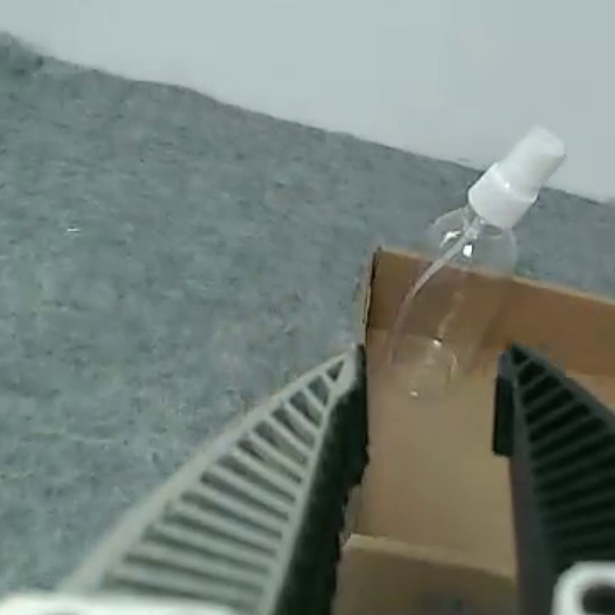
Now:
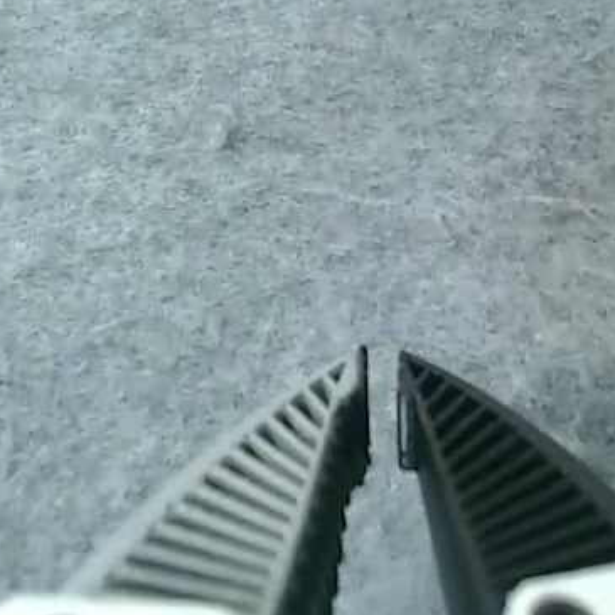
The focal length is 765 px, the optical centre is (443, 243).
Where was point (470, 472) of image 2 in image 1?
on the gripper
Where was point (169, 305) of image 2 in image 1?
out of view
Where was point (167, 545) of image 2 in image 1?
on the gripper
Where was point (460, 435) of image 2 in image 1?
on the gripper
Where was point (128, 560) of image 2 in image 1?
on the gripper
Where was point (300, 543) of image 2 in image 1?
on the gripper
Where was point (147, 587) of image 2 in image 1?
on the gripper
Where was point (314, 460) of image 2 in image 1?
on the gripper
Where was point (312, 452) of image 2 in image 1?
on the gripper
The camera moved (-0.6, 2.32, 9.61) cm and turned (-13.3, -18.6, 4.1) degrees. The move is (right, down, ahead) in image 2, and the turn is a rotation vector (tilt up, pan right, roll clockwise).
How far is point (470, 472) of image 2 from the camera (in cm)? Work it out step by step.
In image 1: it moves with the camera, so can't triangulate
Depth ≈ 10.0 cm
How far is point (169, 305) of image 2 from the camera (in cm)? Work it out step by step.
In image 1: out of view, so can't triangulate
Depth ≈ 23.5 cm
